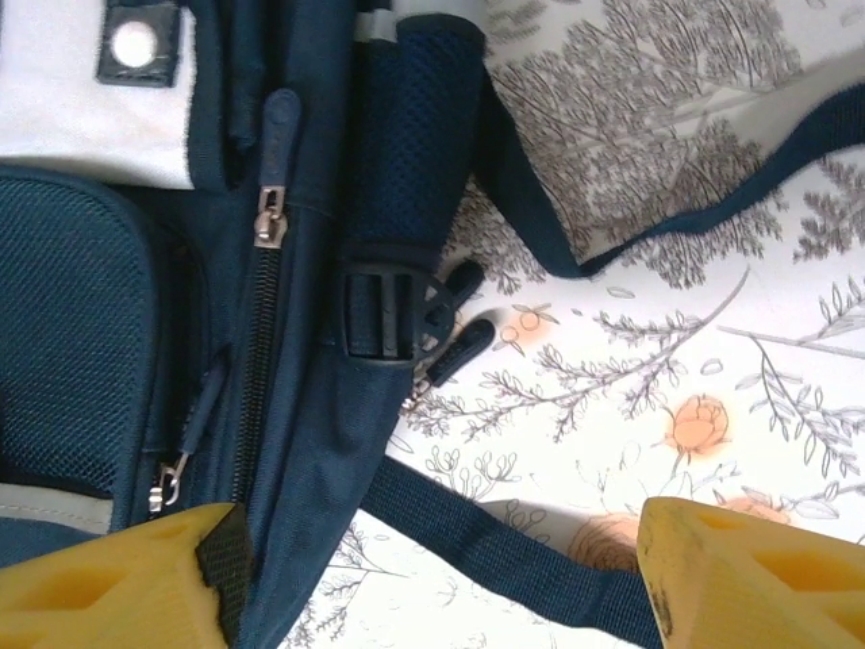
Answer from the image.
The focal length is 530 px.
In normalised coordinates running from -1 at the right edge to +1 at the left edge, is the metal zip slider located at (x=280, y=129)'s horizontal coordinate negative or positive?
positive
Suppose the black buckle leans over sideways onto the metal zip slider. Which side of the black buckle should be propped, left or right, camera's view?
left
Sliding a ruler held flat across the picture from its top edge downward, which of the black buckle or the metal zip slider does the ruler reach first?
the metal zip slider
